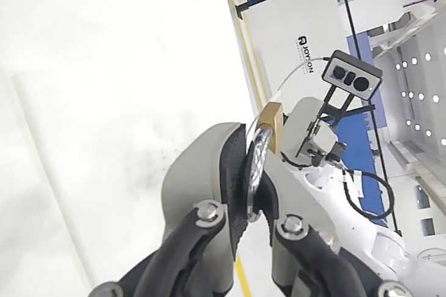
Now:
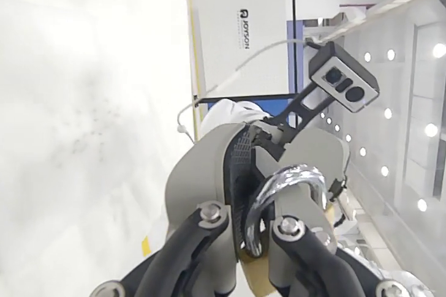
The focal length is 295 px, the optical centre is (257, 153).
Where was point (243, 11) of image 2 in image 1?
[301, 39]
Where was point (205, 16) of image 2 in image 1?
[267, 52]
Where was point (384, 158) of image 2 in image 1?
out of view
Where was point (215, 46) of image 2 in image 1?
[282, 77]
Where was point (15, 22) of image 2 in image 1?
[90, 90]
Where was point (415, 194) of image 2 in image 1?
out of view
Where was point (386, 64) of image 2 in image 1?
out of view
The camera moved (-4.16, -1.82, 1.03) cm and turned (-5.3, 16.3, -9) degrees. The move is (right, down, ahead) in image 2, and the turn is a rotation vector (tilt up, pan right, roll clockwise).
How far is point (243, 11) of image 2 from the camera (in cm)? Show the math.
In image 1: (301, 39)
Lens distortion: small
Corrected for the turn = (301, 39) rotated by (5.3, -16.3, 9) degrees = (237, 10)
Disparity in x = 237 - 243 = -6 px, too small to triangulate
Depth by eye ~ 309.9 cm
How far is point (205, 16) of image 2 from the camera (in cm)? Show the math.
In image 1: (267, 52)
Lens distortion: small
Corrected for the turn = (267, 52) rotated by (5.3, -16.3, 9) degrees = (200, 14)
Disparity in x = 200 - 205 = -5 px, too small to triangulate
Depth by eye ~ 315.0 cm
